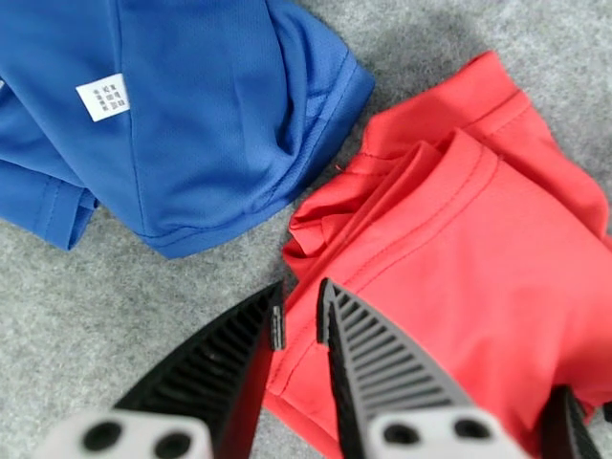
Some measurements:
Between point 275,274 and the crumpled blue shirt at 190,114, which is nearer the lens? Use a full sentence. Comparing how far the crumpled blue shirt at 190,114 and point 275,274 are from the camera, the nearer is the crumpled blue shirt at 190,114.
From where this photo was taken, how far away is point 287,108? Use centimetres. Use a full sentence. The depth of point 287,108 is 16.5 cm.
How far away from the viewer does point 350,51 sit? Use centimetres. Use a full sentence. The range from the camera to point 350,51 is 16.6 cm.
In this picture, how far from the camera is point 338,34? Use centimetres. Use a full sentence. The depth of point 338,34 is 17.2 cm.
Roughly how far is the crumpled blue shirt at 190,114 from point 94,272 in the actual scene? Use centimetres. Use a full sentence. Measured point to point, the crumpled blue shirt at 190,114 and point 94,272 are 8.5 cm apart.
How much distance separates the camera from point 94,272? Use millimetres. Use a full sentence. The estimated depth of point 94,272 from the camera is 192 mm.
